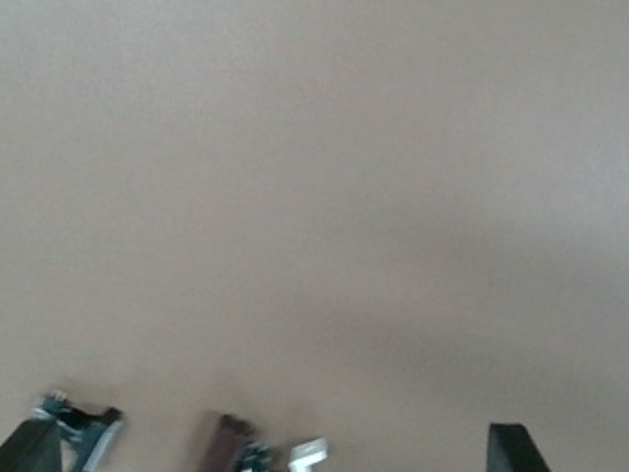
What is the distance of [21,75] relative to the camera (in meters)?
0.543

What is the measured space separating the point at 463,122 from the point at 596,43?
121 millimetres

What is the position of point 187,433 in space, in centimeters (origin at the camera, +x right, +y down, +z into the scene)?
(-10.4, 16.1, 60.3)

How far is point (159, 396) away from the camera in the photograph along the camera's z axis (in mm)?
596

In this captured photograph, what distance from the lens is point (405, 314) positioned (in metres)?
0.592

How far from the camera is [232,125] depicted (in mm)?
557

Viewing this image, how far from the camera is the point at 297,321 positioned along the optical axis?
58.9cm

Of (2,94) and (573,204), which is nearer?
(2,94)

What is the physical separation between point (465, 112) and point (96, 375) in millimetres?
362

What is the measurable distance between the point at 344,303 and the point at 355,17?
8.87 inches

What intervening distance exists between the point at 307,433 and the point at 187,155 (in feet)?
0.814

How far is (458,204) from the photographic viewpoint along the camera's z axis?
577 millimetres

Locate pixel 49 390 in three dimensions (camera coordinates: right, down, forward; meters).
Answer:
(-0.214, 0.124, 0.591)

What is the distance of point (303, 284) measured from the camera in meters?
0.584

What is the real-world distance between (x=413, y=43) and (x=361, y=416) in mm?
305

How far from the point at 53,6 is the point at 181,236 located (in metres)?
0.199

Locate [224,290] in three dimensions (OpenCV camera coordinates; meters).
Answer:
(-0.071, 0.042, 0.582)

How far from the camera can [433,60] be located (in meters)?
0.554

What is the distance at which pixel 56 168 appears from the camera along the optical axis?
1.829 ft

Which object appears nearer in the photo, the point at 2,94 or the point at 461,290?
the point at 2,94
